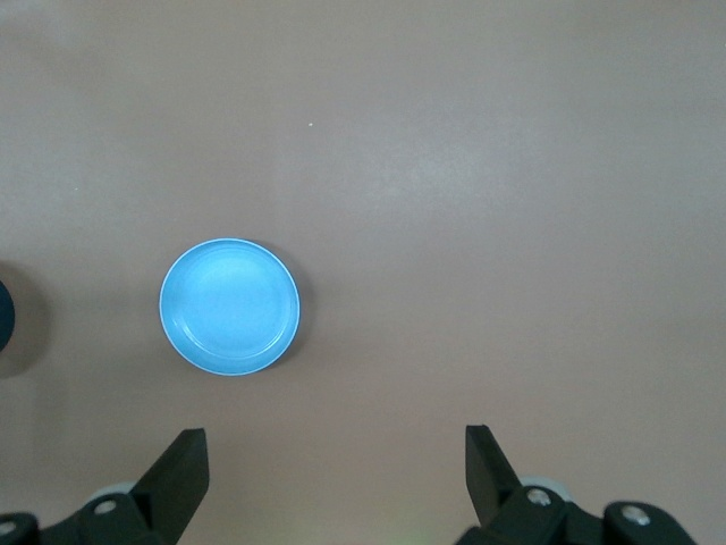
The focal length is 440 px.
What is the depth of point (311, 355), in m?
0.654
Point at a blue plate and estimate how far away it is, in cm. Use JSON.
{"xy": [230, 300], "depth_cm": 63.6}
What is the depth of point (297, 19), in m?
0.596
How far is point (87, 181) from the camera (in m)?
0.615
